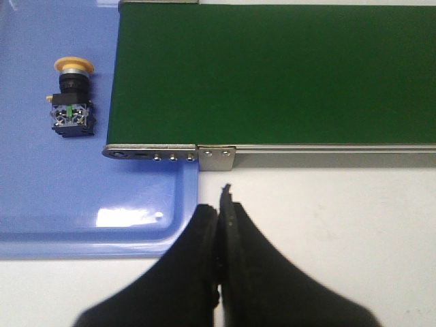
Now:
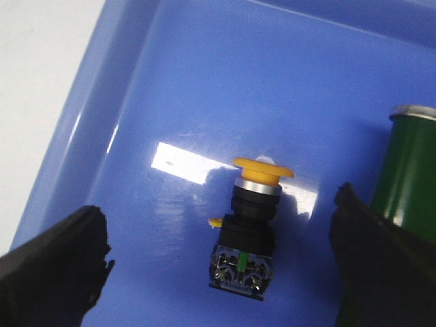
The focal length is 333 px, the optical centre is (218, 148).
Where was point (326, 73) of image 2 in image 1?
[110, 21]
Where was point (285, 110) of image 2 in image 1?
[90, 43]
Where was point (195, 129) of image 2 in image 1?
[37, 66]
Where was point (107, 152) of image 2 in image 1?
out of view
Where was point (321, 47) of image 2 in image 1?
[105, 9]
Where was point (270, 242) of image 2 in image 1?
[85, 98]
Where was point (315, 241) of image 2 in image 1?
hidden
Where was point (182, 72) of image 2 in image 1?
[24, 39]
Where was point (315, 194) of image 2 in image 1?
hidden
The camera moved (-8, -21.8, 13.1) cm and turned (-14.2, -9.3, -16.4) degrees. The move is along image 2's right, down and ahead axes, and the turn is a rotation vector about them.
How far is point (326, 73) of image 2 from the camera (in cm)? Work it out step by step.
In image 1: (110, 21)
Lens distortion: small
Corrected for the turn = (110, 21) rotated by (14.2, 9.3, 16.4) degrees = (212, -101)
Disparity in y = -101 - 73 = -174 px
Pixels from centre = -101 - 148 = -249 px
Depth = (focal length · move down - pixels from centre · move ahead) / disparity = (333 · (-21.8) - (-249) · 13.1) / (-174) = (-7259.4 - (-3261.9)) / (-174) = -3997.5 / (-174) = 23.0 cm
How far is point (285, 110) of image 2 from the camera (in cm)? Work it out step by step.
In image 1: (90, 43)
Lens distortion: small
Corrected for the turn = (90, 43) rotated by (14.2, 9.3, 16.4) degrees = (186, -78)
Disparity in y = -78 - 110 = -188 px
Pixels from centre = -78 - 148 = -226 px
Depth = (focal length · move down - pixels from centre · move ahead) / disparity = (333 · (-21.8) - (-226) · 13.1) / (-188) = (-7259.4 - (-2960.6)) / (-188) = -4298.8 / (-188) = 22.9 cm
